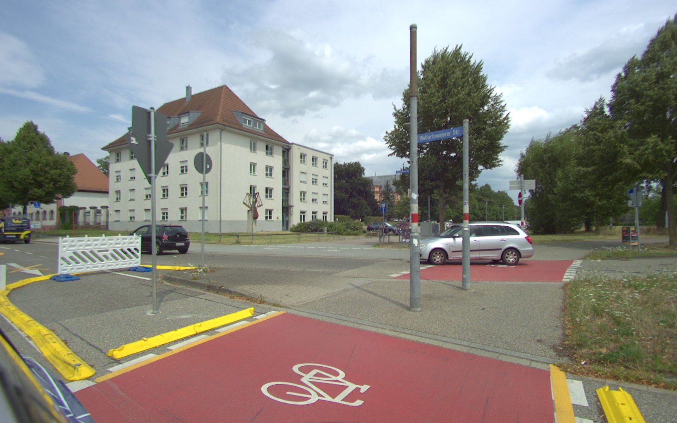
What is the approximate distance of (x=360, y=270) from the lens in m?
10.8

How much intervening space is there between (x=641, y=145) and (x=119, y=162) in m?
55.9

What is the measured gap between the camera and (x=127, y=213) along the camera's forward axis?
157 feet

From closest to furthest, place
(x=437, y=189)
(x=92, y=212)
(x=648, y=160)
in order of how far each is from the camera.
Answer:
1. (x=648, y=160)
2. (x=437, y=189)
3. (x=92, y=212)

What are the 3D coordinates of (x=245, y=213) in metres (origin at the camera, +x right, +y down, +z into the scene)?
(-10.36, 0.35, 41.47)

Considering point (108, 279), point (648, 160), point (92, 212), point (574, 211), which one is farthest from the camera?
point (92, 212)

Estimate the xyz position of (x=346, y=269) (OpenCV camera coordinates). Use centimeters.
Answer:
(41, 181, 1105)

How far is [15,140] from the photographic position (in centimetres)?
3422

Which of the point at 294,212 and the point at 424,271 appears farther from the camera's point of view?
the point at 294,212

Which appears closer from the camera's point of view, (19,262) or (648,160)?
(19,262)

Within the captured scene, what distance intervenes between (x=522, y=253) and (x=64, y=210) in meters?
69.3

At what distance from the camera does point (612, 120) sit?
19085 millimetres

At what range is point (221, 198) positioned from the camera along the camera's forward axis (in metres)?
38.6

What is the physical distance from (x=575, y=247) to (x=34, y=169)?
4439 cm

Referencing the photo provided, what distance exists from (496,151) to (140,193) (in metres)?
43.2

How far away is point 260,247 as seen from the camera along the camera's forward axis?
2224cm

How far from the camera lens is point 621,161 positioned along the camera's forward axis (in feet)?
56.4

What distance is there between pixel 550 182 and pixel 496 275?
99.5 ft

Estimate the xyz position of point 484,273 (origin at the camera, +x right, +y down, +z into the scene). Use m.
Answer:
(4.37, 1.78, 10.15)

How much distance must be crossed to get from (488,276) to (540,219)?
119ft

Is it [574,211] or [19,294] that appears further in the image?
[574,211]

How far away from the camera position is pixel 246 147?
137ft

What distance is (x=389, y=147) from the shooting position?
21.7 meters
